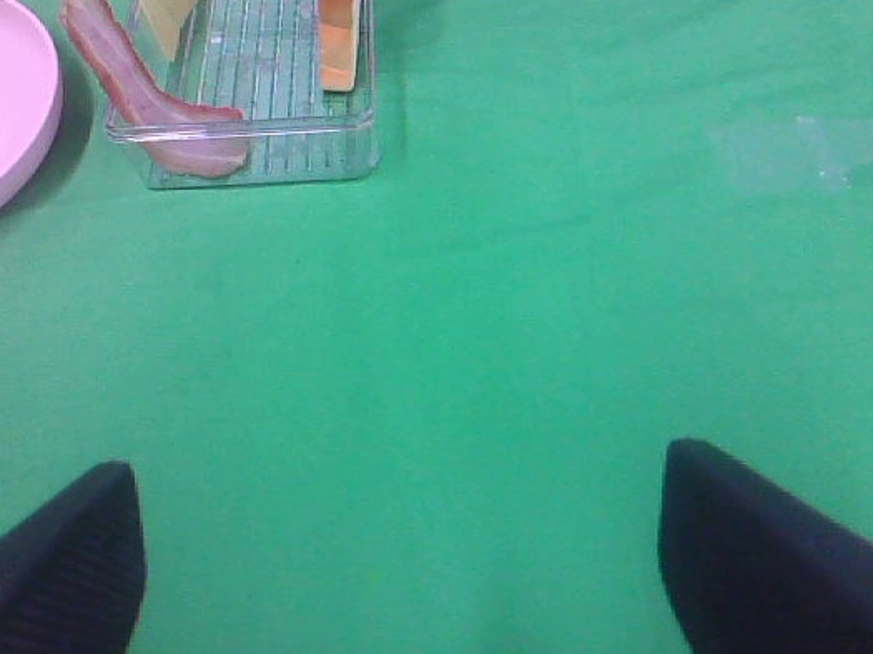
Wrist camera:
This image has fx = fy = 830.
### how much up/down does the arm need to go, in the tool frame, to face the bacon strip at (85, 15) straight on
0.053 metres up

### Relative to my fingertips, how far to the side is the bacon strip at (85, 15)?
0.131 metres left

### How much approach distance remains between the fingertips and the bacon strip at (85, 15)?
Approx. 0.304 metres

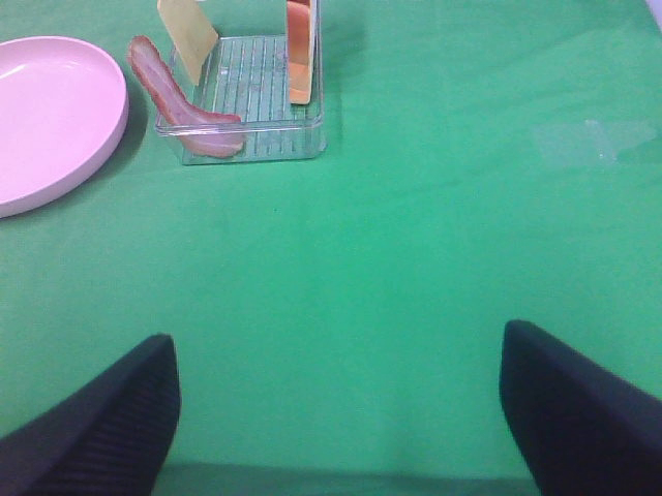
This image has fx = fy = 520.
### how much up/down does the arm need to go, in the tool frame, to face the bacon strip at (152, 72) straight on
0.042 metres up

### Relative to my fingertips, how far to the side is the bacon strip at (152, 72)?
0.127 metres left

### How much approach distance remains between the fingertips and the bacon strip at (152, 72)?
Approx. 0.307 metres

